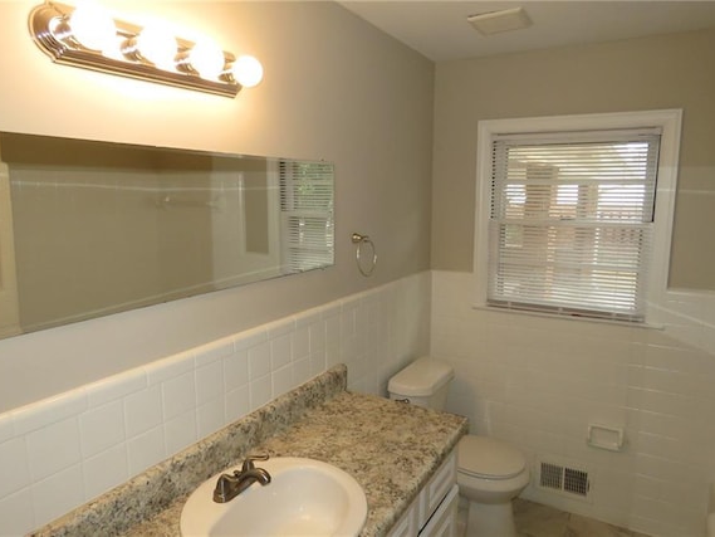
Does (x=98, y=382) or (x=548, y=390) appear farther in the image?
(x=548, y=390)

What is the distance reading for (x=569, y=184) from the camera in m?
2.62

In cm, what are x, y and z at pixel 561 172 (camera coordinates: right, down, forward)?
(106, -50, 264)

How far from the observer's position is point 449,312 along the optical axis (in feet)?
9.89

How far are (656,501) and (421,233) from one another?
183cm

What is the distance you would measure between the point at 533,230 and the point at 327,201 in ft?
4.30

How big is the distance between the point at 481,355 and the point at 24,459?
7.73ft

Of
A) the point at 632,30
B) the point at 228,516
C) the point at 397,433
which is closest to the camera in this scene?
the point at 228,516

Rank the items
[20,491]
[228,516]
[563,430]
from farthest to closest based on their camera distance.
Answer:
[563,430]
[228,516]
[20,491]

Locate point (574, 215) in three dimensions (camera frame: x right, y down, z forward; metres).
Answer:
(1.13, -0.27, 2.63)

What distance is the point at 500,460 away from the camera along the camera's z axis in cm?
246

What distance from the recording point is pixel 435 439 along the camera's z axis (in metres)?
1.70

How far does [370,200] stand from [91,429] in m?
1.47

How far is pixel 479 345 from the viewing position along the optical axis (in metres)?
2.95

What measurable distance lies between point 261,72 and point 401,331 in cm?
160

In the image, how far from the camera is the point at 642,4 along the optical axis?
1991 millimetres

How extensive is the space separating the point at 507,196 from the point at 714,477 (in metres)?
1.71

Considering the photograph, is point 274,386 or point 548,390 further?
point 548,390

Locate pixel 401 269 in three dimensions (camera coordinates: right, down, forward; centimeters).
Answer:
(23, 1, 267)

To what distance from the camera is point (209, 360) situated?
58.8 inches

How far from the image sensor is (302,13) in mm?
1779

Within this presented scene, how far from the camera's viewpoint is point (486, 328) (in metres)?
2.92

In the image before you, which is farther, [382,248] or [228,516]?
[382,248]
